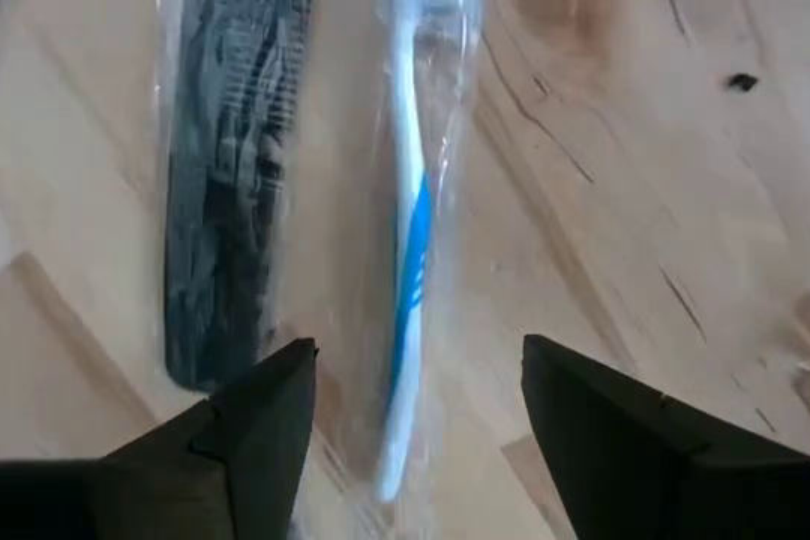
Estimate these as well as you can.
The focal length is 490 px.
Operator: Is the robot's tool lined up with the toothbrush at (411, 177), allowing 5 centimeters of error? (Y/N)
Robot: Y
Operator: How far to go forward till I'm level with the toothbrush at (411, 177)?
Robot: Still 1.9 centimeters.
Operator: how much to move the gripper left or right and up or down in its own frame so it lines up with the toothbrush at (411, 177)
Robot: Move the gripper 0.3 centimeters left and 3.6 centimeters up.
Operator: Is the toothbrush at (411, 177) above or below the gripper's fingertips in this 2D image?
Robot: The toothbrush at (411, 177) appears above the gripper's fingertips in the 2D image.
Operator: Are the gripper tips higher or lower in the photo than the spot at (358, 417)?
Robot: In the photo, the gripper tips appear higher than the spot at (358, 417).
